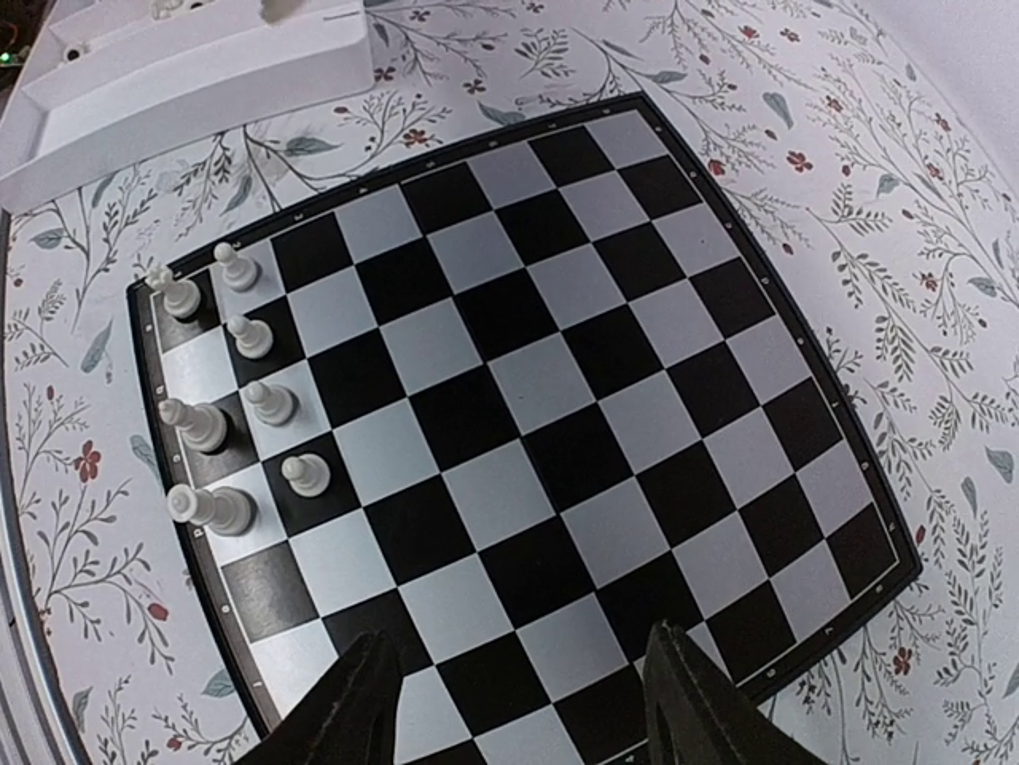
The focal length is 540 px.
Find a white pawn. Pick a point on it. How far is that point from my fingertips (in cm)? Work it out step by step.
Where the fingertips would meet: pixel (519, 656), depth ≈ 9.3 cm
White pawn: pixel (306, 470), depth ≈ 18.2 cm
Forward = object depth - fingertip depth = 18.2 - 9.3 = 8.9 cm
Right of the fingertips ≈ -7.5 cm
Down from the fingertips ≈ -2.0 cm
Total distance = sqrt(forward^2 + right^2 + down^2) = sqrt(8.9^2 + (-7.5)^2 + (-2.0)^2) = 11.8 cm
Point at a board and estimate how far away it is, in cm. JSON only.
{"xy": [578, 415], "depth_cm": 20.3}
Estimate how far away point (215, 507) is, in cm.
16.6
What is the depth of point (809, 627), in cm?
18.2
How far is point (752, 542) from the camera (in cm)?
19.1
